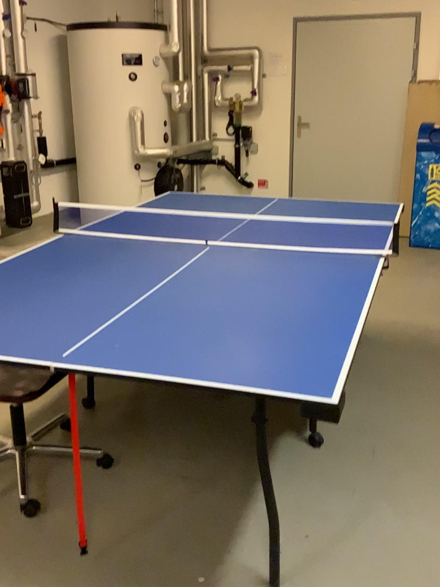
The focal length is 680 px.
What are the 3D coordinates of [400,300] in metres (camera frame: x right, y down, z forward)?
(1.22, 0.05, 4.59)

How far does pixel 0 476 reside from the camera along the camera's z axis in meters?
2.68

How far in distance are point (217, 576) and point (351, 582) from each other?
0.41 metres

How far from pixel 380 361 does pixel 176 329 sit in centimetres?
190

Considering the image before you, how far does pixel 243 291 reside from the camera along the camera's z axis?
2.36 meters

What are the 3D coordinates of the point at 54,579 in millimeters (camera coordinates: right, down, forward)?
(-506, 874, 2108)

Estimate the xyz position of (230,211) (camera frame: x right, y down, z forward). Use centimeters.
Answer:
(5, -37, 308)

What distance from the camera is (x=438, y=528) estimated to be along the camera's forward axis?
7.59ft

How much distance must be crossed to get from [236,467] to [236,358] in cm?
102

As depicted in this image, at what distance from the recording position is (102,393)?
3308 millimetres

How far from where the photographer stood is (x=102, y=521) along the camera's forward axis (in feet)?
7.77

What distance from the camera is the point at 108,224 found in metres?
3.19

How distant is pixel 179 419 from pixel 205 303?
1.01 meters

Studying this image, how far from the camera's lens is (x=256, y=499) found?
250 centimetres

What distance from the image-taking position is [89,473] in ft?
8.61

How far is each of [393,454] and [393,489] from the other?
254mm

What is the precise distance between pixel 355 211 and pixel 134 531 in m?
1.91

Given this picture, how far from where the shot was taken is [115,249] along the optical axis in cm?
291
